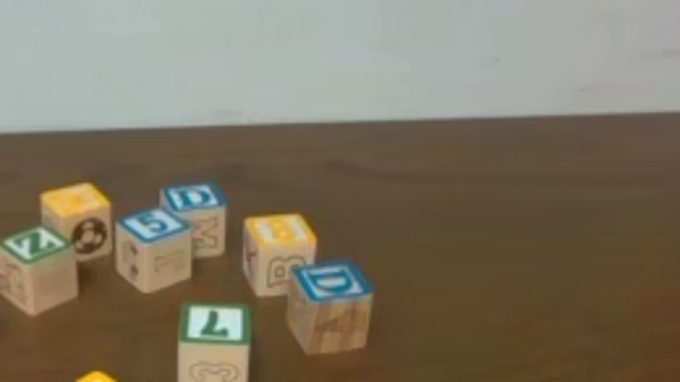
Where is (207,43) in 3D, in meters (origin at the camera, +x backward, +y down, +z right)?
(-0.600, -0.104, -0.094)

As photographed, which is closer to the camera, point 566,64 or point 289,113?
point 289,113

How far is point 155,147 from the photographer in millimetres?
585

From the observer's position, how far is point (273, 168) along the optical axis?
572 millimetres

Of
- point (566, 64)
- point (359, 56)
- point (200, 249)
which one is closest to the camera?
point (200, 249)

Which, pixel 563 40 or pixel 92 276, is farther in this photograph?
pixel 563 40

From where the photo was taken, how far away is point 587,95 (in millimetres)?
701

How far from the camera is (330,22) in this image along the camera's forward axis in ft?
2.031

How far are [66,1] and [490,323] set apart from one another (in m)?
0.343

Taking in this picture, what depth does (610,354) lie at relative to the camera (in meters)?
0.426

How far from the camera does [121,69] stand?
59.0 centimetres

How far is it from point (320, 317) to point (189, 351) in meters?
0.067

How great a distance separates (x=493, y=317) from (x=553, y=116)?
29.1cm

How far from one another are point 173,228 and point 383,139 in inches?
9.52

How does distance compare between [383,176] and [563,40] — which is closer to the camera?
[383,176]

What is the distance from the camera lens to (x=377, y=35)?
24.91 inches

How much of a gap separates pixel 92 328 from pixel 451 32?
14.42 inches

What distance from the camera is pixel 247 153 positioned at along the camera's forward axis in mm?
589

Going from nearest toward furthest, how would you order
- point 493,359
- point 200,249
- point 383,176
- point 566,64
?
point 493,359, point 200,249, point 383,176, point 566,64

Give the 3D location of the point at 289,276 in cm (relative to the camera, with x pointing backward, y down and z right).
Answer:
(-42.6, 4.2, -2.6)

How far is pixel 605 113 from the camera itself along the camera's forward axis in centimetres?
70.9

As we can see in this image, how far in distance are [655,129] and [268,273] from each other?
37.7 centimetres

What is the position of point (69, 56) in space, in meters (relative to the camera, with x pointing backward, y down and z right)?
(-0.575, -0.095, -0.188)
